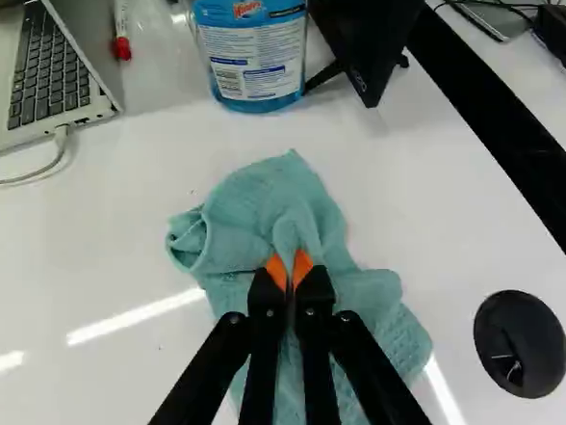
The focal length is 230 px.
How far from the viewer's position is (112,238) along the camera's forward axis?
0.768ft

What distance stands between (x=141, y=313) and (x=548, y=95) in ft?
1.772

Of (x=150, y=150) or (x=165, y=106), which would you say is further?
(x=165, y=106)

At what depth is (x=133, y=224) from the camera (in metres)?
0.239

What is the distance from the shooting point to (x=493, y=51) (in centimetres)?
31.2

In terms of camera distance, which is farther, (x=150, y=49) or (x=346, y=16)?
(x=150, y=49)

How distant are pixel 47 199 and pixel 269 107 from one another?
26.2 centimetres

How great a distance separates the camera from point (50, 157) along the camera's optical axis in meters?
0.270

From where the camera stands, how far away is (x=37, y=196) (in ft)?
0.825

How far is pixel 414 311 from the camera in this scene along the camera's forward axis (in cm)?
20.2

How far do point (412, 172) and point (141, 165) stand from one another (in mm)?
303

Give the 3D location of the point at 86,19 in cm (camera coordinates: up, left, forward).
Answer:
(20.0, 20.4, 24.1)

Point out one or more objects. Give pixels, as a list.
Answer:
- towel (284, 199)

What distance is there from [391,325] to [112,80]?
0.390m

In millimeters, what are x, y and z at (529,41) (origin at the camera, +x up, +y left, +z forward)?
(254, -367, 320)

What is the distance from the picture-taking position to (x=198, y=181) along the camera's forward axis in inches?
10.08

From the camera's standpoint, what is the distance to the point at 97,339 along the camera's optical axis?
0.200 meters

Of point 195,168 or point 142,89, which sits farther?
point 142,89
